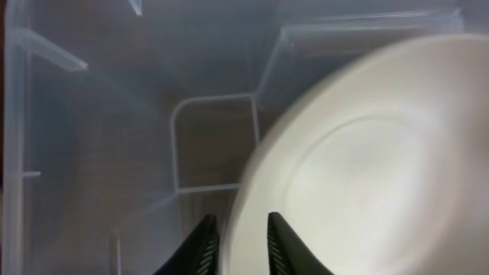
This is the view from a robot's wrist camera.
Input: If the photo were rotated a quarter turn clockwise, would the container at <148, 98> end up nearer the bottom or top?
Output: Top
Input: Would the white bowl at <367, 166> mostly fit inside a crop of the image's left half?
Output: No
